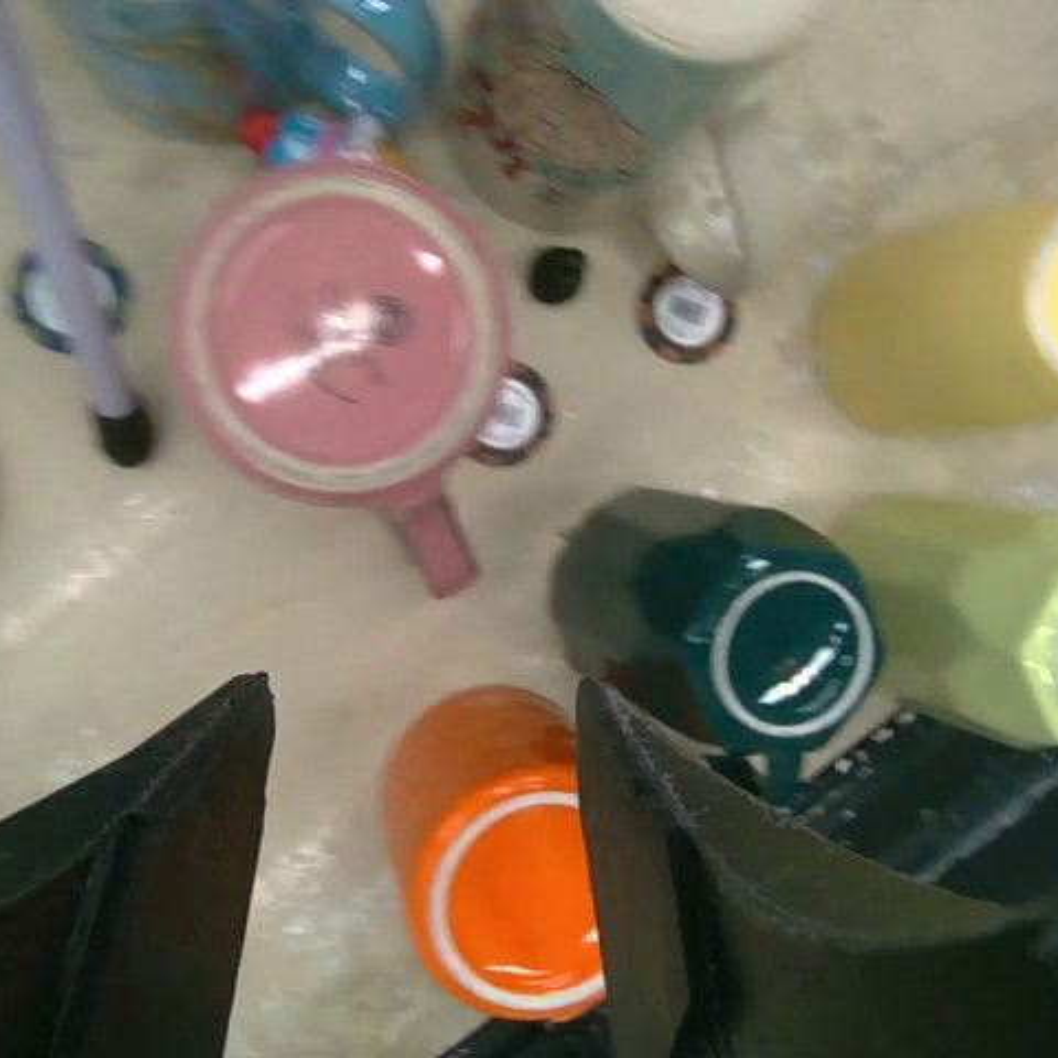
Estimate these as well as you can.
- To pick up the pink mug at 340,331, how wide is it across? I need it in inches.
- ~3.2in
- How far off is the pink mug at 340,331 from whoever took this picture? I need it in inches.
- ~8.9in
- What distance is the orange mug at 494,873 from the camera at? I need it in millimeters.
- ~283mm
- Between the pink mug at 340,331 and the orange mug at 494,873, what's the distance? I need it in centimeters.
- ~16.5cm
